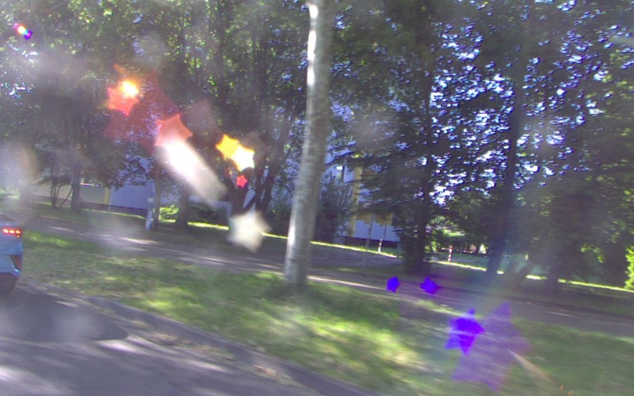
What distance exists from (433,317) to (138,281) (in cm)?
559

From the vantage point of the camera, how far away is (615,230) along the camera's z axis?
14984 millimetres

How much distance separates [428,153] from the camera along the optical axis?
17385mm

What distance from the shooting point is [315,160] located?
9.88 meters

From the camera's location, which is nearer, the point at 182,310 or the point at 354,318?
the point at 182,310

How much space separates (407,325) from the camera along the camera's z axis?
900 centimetres

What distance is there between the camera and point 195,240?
2266 centimetres

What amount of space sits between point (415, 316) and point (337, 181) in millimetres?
32130

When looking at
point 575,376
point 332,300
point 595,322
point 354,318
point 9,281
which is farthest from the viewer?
point 595,322

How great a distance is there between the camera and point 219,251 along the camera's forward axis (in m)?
19.3

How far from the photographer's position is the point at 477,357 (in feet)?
22.7

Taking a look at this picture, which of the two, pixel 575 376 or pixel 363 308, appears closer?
pixel 575 376

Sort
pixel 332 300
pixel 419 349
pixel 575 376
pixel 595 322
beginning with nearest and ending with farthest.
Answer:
pixel 575 376
pixel 419 349
pixel 332 300
pixel 595 322

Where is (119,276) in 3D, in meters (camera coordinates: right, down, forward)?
(-3.99, 1.54, 11.24)

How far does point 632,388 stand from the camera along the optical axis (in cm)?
640

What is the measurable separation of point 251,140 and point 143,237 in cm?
570

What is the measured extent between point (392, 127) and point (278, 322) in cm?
1304

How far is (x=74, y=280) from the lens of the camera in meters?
10.6

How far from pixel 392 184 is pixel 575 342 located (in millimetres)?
8688

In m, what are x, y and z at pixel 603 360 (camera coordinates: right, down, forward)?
(4.05, 2.21, 7.82)

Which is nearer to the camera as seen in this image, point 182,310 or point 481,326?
point 182,310

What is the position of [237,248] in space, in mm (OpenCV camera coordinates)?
(-3013, 1874, 21179)

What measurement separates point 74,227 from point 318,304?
16.1 metres
